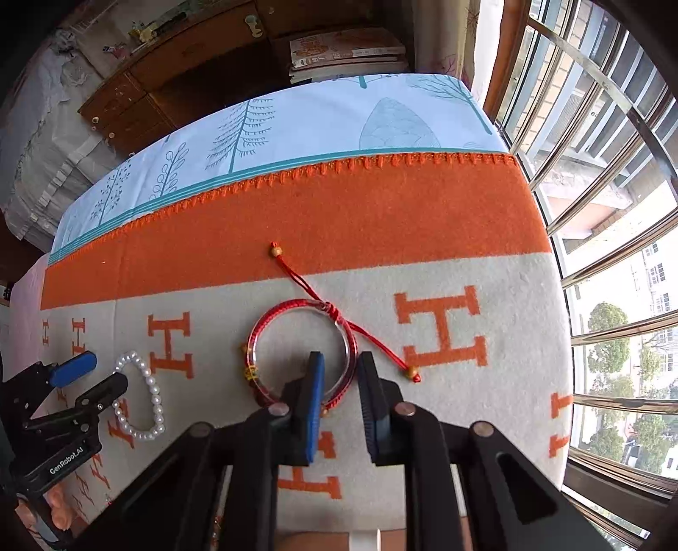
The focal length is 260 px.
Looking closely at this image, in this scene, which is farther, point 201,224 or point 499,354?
point 201,224

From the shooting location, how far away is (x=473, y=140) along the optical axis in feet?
0.503

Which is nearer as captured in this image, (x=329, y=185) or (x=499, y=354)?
(x=499, y=354)

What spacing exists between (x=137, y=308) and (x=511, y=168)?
0.307m

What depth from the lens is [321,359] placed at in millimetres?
115

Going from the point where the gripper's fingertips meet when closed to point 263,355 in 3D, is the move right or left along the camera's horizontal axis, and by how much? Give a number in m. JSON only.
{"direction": "left", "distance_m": 0.044}

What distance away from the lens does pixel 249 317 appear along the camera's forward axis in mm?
145

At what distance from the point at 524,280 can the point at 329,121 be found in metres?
0.182

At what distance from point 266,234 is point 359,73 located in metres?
0.515

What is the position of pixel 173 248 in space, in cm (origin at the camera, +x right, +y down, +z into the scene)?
(-12.8, -3.4, 16.8)

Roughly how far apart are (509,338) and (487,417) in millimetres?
45

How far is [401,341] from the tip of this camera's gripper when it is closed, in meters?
0.033

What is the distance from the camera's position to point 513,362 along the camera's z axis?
0.116 meters

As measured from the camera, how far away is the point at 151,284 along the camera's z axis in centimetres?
16.4

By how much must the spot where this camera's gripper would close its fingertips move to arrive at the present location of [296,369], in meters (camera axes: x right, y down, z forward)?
(-0.024, 0.005, 0.004)

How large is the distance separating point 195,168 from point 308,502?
0.270 meters

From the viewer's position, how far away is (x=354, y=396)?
0.126m

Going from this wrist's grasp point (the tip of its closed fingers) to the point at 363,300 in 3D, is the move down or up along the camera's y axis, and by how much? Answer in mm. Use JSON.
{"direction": "up", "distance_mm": 32}

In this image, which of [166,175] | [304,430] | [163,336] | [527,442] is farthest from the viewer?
[166,175]

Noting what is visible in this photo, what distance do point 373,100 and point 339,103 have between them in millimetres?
29

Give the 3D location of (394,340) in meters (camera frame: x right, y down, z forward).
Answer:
(0.028, 0.025, 0.130)

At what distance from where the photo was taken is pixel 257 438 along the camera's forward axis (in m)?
0.063

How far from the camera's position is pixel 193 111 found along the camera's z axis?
782mm

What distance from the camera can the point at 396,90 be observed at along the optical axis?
0.177 meters

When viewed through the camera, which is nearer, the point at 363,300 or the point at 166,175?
the point at 363,300

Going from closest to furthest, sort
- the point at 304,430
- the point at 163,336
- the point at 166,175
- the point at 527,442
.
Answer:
the point at 304,430, the point at 527,442, the point at 163,336, the point at 166,175

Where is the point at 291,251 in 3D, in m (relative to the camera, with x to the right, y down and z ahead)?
(-0.029, -0.024, 0.150)
